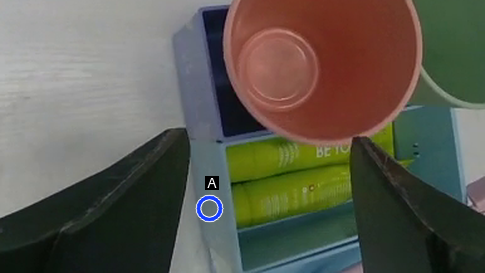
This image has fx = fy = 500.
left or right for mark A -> left
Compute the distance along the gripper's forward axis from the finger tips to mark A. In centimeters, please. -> 5.4
